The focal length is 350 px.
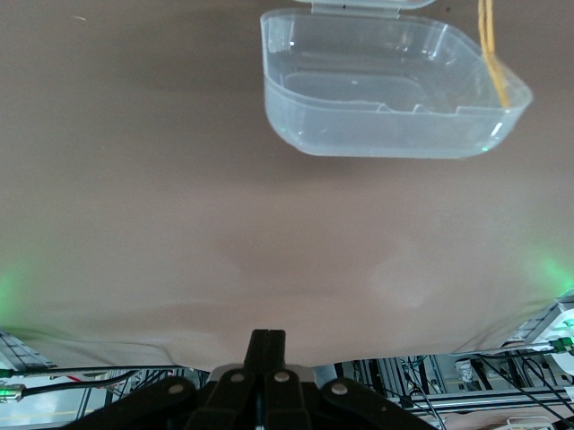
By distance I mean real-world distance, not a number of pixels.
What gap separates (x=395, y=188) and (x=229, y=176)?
160mm

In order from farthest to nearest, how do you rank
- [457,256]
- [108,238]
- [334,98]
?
[457,256] → [108,238] → [334,98]

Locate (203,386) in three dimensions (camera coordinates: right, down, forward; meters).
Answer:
(-0.030, 0.058, 0.120)

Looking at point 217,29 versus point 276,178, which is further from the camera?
point 276,178

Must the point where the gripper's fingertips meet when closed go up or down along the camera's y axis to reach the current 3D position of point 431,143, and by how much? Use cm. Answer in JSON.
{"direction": "up", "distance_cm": 9.0}

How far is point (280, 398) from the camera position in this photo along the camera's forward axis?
0.102 meters

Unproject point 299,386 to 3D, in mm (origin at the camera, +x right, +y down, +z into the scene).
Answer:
(3, 55, 113)

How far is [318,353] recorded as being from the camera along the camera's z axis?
0.655 m

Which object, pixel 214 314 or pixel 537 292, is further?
pixel 537 292

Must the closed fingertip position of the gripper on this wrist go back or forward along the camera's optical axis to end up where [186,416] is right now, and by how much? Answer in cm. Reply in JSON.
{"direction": "back", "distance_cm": 5.8}

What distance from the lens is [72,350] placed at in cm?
55.7

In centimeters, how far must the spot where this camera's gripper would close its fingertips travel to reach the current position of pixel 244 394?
5.8

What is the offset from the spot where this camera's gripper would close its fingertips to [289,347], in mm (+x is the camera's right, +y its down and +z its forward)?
(9, 167, 455)

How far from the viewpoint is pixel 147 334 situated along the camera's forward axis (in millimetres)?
534

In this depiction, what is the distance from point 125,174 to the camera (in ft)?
0.976

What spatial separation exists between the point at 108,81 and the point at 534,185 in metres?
0.396

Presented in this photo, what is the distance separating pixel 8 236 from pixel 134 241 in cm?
11.8

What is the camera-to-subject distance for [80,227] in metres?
0.342

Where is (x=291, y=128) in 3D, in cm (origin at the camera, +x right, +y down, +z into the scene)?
(0.1, -3.2, 12.4)

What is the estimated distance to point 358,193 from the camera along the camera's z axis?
339mm

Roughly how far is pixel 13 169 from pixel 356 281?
0.386 meters

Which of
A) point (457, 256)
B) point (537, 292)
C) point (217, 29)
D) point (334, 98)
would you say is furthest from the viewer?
point (537, 292)

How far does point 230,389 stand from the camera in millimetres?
110

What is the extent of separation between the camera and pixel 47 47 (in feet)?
0.716

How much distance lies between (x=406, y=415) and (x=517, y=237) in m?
0.405

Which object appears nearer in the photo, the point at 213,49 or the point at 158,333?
the point at 213,49

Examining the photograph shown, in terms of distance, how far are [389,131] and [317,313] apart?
442mm
